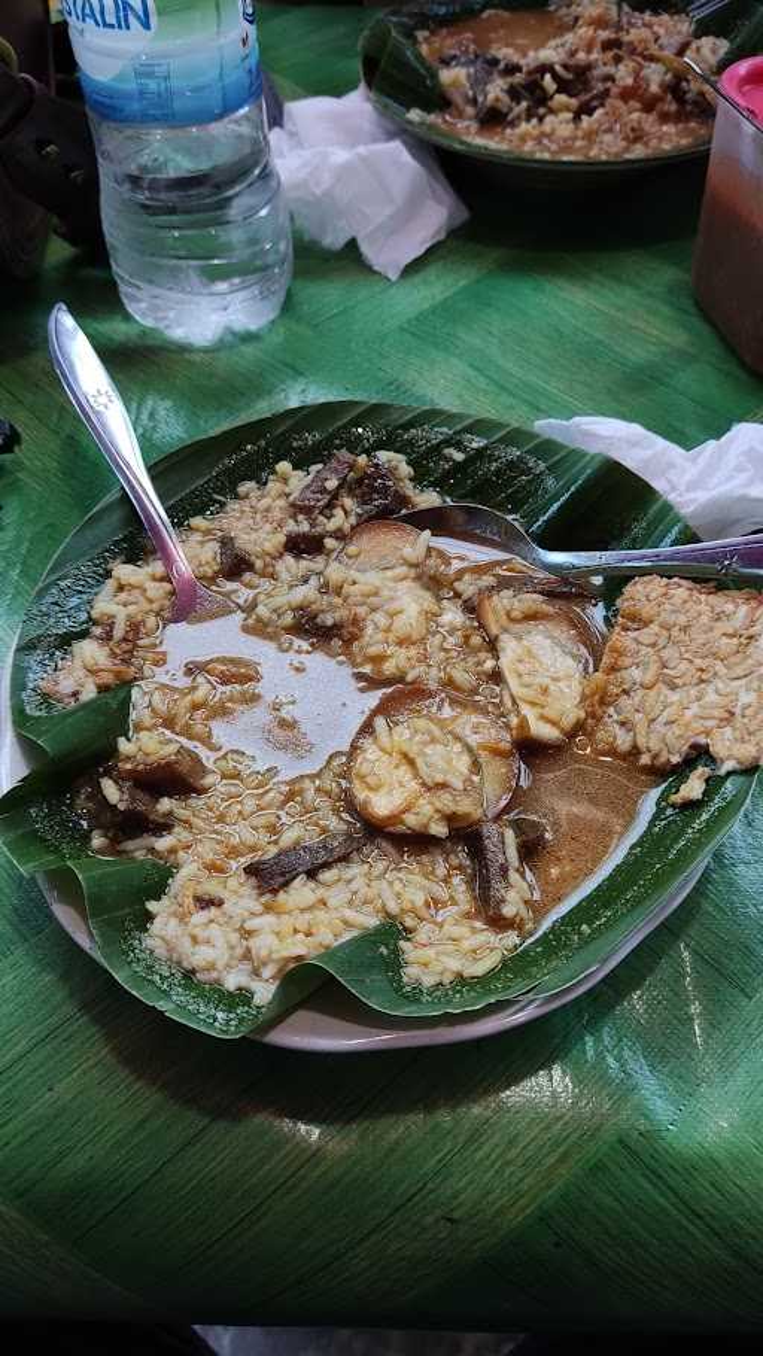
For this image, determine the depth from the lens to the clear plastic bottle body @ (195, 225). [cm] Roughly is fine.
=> Its depth is about 69 cm.
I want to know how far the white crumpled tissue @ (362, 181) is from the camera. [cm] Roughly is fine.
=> 71 cm.
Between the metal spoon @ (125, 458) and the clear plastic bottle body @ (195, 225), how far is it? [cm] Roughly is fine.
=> Close to 18 cm.
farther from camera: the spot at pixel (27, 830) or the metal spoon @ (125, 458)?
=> The metal spoon @ (125, 458) is deeper.
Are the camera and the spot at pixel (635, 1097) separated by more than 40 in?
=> no
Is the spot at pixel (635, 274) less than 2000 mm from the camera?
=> yes
